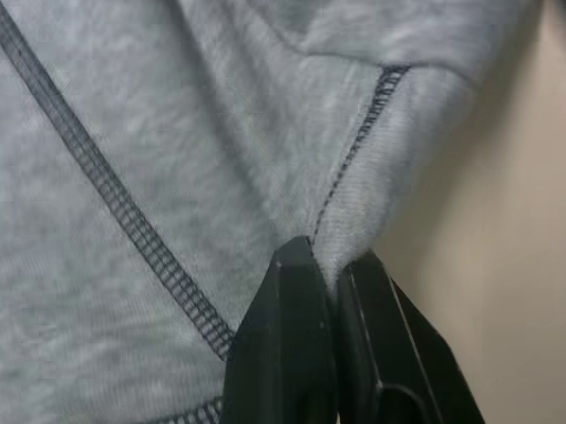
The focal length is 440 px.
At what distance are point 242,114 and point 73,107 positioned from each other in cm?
3.7

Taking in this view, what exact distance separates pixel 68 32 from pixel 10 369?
0.07 metres

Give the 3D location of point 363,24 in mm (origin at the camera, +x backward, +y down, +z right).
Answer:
(-89, -38, 16)

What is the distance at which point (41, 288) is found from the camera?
3.72 inches

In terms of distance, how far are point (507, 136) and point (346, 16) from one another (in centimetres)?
4.2

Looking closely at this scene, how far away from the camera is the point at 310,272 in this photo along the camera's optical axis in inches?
2.95

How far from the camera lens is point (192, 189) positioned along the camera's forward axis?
0.309 feet

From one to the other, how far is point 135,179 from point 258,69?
3.6cm

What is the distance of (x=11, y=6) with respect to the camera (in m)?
0.10

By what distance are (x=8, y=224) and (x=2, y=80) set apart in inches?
1.29

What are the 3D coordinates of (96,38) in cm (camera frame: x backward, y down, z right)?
(-9.1, -3.7, -3.9)

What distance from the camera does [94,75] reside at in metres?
0.09

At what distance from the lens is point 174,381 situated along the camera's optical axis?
8.8cm

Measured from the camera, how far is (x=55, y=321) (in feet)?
0.31

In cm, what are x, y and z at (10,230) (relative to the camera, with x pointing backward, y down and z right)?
(-9.5, 0.4, -6.1)

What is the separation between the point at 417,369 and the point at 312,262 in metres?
0.03

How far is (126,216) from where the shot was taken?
0.308 ft

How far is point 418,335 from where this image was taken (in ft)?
0.22
